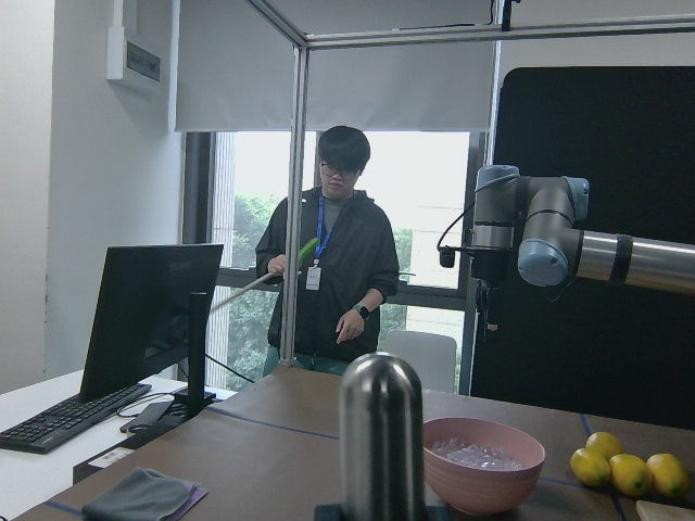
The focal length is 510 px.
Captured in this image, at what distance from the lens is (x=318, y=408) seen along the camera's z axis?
1.152 meters

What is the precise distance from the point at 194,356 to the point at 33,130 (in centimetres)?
155.9

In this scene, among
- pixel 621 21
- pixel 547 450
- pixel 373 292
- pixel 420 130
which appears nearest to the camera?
pixel 547 450

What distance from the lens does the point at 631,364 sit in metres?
2.135

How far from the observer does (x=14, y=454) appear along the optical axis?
1039 millimetres

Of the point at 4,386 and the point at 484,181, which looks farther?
the point at 4,386

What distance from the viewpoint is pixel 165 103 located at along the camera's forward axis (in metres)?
2.880

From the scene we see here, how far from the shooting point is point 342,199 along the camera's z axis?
2.070 metres

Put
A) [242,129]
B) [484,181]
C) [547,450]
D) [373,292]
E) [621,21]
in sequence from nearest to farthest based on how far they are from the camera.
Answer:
[484,181]
[547,450]
[621,21]
[373,292]
[242,129]

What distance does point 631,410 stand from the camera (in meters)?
2.141

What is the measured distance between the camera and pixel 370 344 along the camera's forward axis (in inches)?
79.43

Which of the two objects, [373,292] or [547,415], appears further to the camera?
[373,292]

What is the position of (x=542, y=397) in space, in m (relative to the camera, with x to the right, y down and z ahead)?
(0.859, 0.594, 2.233)

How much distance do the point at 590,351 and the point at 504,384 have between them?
391 millimetres

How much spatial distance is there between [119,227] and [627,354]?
2464mm

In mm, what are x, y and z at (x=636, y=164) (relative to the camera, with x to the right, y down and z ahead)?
(1269, -436, 2215)

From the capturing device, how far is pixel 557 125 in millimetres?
2297

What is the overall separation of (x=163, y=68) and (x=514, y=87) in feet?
6.197

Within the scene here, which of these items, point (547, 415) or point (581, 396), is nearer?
point (547, 415)

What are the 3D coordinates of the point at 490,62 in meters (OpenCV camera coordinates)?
(0.696, -0.984, 2.470)

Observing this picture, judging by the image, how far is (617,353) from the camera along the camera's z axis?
2146mm

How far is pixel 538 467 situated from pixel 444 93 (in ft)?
7.092

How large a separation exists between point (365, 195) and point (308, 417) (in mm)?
1208
